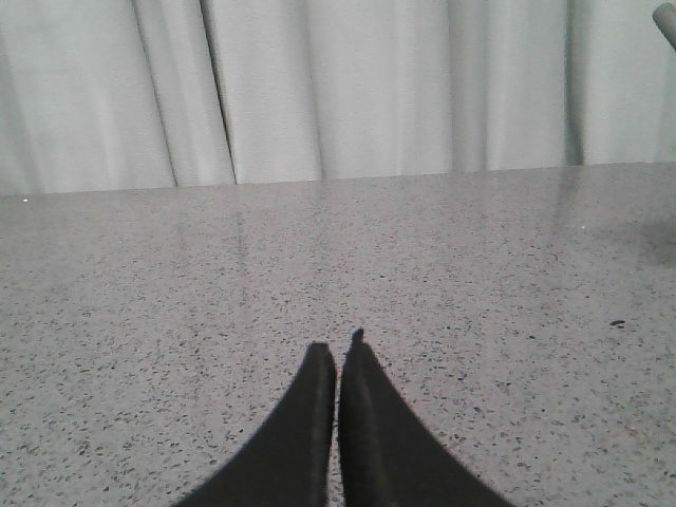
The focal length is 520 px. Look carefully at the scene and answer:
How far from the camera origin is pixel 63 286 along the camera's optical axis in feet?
1.31

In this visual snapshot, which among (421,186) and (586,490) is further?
(421,186)

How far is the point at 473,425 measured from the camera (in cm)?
23.4

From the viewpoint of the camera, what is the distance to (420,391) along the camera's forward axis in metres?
0.26

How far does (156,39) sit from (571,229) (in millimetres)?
446

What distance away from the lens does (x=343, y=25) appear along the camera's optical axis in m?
0.57

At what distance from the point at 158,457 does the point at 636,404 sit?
215 mm

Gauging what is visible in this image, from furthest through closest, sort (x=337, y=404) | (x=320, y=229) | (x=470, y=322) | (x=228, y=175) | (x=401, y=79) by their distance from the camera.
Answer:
(x=228, y=175) > (x=401, y=79) > (x=320, y=229) > (x=470, y=322) > (x=337, y=404)

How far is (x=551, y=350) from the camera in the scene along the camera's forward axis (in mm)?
283

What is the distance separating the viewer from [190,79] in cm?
55.6

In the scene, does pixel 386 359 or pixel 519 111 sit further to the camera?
pixel 519 111

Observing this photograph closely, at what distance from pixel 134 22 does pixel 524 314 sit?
1.556 ft

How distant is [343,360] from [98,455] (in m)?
0.18

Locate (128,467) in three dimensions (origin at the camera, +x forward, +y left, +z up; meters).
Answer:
(0.224, 0.090, -0.100)

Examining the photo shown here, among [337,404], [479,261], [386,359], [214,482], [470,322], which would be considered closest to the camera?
[214,482]

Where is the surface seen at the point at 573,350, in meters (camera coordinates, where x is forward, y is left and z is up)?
(0.282, -0.126, -0.063)

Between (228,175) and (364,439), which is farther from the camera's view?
(228,175)

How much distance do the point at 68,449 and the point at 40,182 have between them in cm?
46.7

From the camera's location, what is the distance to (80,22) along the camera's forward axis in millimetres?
529

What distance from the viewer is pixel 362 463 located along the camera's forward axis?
7.4 centimetres

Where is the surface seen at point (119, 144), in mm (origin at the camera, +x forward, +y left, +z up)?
(580, 242, 98)

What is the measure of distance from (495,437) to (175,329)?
0.20 m

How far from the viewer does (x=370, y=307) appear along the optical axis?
0.34m
